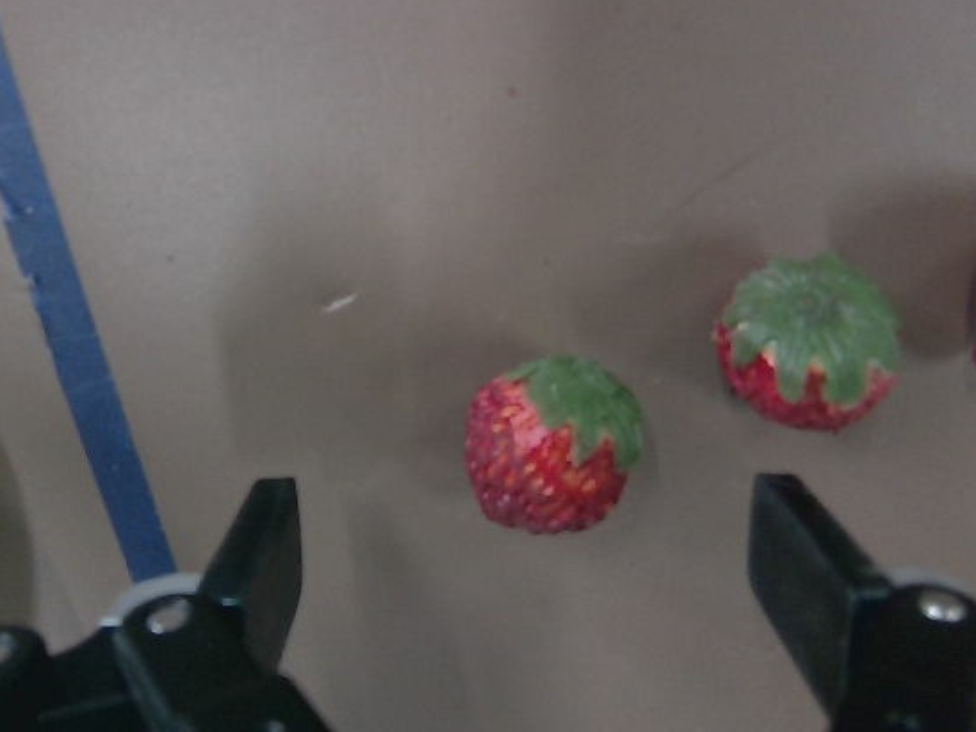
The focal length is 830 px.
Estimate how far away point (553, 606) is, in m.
0.187
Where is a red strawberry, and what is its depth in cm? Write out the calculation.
Position in the image: (554, 424)
Opposite edges: (553, 357), (553, 531)
Size in the image = 531 - 357 = 174 px
Physical size ≈ 3.1 cm
Distance from the camera = focal length * physical size / size in the image = 830 * 3.1 / 174 = 14.8 cm
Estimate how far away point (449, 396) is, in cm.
16.8
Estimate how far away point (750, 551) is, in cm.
14.7
